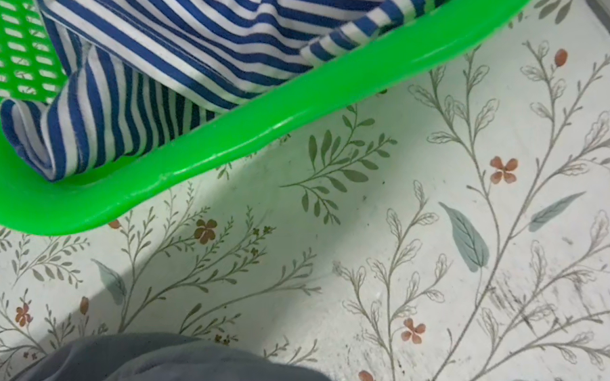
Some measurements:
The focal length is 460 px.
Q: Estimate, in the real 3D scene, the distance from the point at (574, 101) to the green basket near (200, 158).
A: roughly 6.9 inches
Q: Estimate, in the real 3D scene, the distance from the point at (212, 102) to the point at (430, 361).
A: roughly 6.3 inches
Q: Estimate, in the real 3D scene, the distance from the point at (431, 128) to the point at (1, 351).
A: roughly 11.9 inches
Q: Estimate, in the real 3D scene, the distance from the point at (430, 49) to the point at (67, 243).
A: roughly 10.4 inches
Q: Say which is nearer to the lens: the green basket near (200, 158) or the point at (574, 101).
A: the green basket near (200, 158)
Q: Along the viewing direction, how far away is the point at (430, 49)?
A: roughly 5.3 inches
